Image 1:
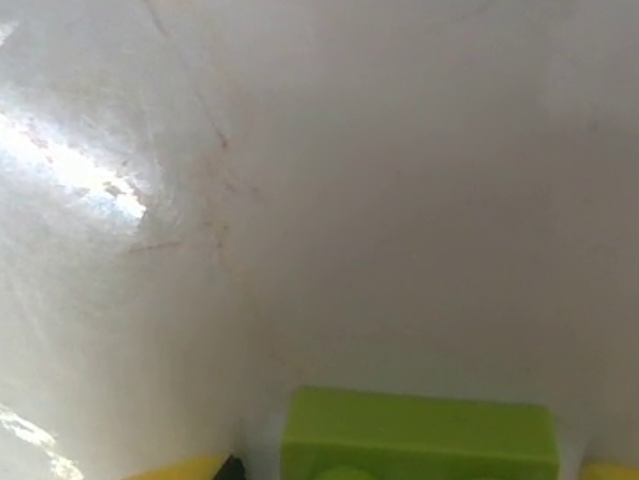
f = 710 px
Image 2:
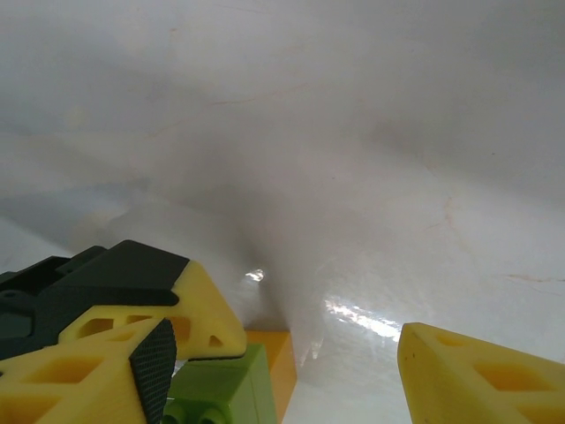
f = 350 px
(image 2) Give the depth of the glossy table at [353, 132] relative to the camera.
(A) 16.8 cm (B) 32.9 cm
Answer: A
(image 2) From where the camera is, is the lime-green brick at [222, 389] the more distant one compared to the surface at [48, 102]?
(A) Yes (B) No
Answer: B
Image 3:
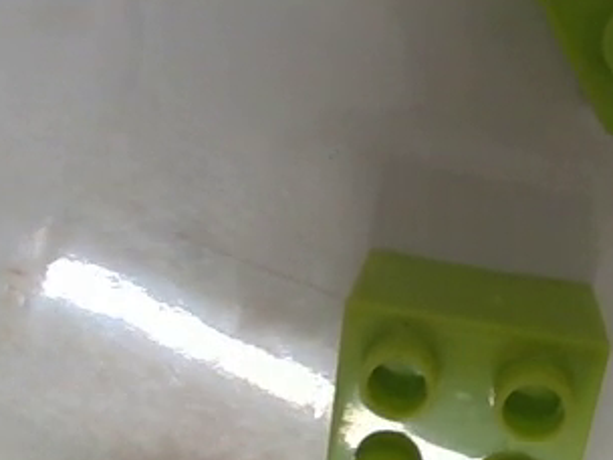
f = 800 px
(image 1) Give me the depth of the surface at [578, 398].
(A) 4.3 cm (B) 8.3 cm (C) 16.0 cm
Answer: B
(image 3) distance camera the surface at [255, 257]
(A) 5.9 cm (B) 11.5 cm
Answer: B
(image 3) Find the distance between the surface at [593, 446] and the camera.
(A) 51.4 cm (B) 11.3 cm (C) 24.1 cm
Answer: B
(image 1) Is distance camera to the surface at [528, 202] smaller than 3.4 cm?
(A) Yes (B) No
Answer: B
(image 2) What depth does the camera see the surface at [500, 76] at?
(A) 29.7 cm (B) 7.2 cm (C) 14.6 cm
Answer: C
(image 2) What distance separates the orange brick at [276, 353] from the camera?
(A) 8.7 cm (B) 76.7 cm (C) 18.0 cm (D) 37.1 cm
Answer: C
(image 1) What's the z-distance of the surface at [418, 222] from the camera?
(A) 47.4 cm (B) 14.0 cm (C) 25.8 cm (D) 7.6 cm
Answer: D
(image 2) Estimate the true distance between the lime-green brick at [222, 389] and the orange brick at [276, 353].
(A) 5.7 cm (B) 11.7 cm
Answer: A
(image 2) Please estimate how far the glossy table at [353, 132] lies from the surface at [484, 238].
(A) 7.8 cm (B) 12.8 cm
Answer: A
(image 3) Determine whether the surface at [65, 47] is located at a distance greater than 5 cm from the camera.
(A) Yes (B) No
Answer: A
